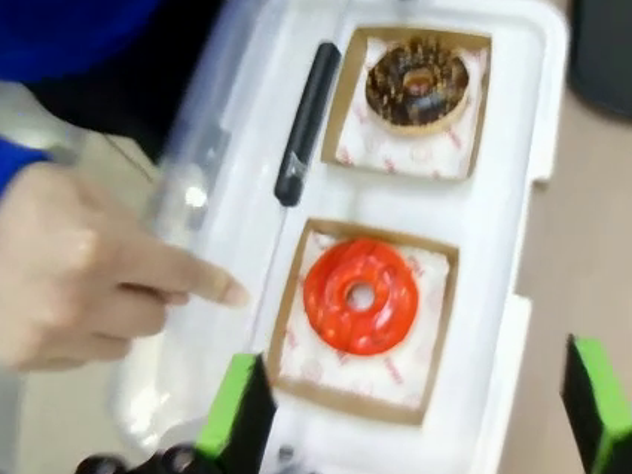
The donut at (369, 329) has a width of 8.8 centimetres.
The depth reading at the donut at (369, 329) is 40.1 centimetres.
